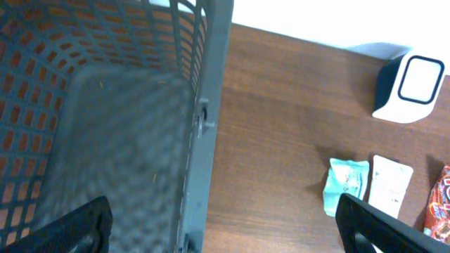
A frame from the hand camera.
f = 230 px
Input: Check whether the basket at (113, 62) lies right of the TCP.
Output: no
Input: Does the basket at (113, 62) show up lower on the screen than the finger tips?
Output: No.
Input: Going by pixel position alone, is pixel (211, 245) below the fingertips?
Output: Yes.
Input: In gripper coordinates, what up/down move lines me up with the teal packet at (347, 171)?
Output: Go 19.7 cm down.
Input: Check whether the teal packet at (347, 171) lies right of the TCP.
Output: yes
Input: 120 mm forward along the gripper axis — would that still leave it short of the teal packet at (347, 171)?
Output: yes
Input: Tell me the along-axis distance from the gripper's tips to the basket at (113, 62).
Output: 37.1 cm from the fingertips.
